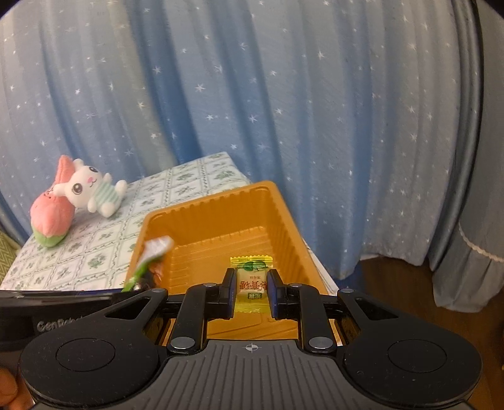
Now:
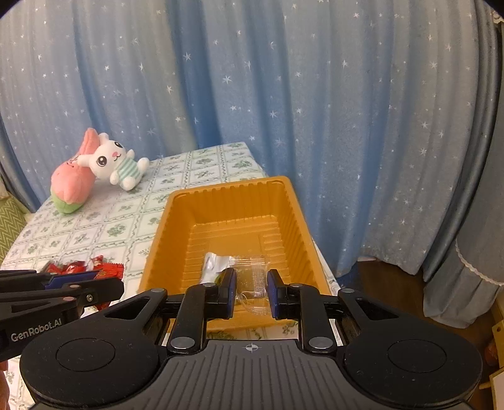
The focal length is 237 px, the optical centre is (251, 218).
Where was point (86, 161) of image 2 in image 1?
[61, 190]
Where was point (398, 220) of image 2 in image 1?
[396, 212]
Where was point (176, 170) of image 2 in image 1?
[156, 189]
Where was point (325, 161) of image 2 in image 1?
[314, 160]
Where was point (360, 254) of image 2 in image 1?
[362, 252]
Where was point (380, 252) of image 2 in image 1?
[382, 248]
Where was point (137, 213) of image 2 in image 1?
[117, 241]
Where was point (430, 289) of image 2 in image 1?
[439, 278]
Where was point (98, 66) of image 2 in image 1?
[69, 90]
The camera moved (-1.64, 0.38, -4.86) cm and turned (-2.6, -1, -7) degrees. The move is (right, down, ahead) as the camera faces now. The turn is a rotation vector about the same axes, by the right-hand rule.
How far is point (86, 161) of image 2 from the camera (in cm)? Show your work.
In image 1: (61, 190)
Lens distortion: too large to triangulate
Depth ≈ 50.2 cm
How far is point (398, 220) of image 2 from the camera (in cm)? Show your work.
In image 1: (396, 212)
Lens distortion: too large to triangulate
Depth ≈ 99.3 cm
